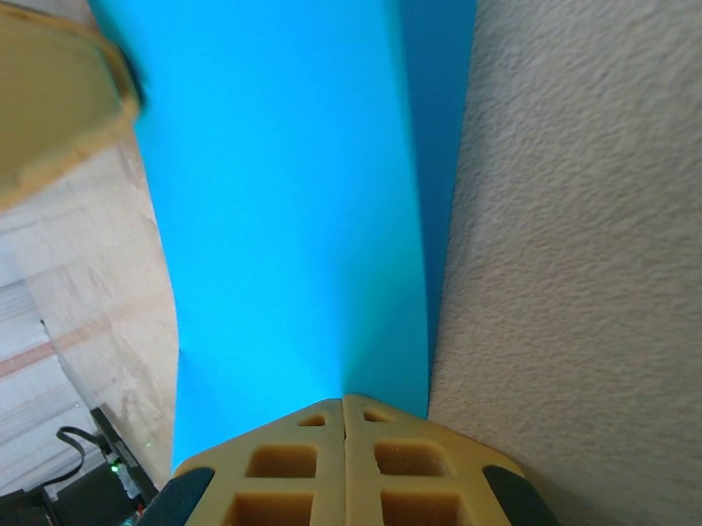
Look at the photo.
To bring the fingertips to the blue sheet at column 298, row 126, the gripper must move 0.9 cm left, 6.1 cm up and 0.2 cm forward.
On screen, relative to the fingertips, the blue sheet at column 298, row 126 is higher.
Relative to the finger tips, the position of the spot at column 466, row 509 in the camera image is lower.
